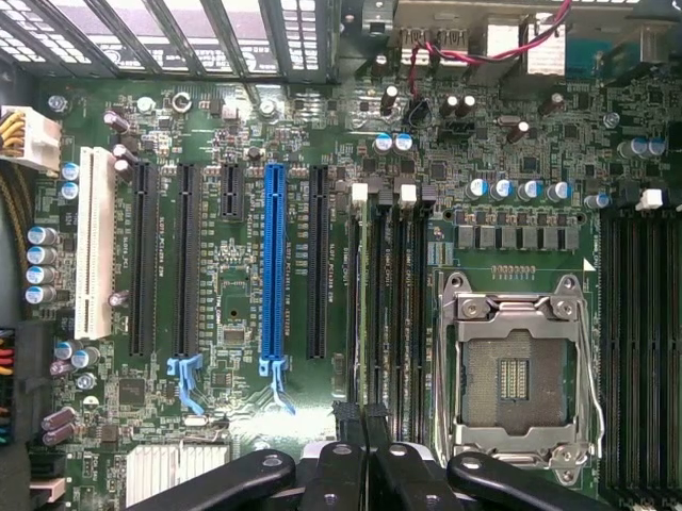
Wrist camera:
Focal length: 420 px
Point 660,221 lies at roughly 20.7 centimeters from the camera.
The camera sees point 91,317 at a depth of 18.7 centimeters.
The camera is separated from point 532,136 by 20.9 centimeters.
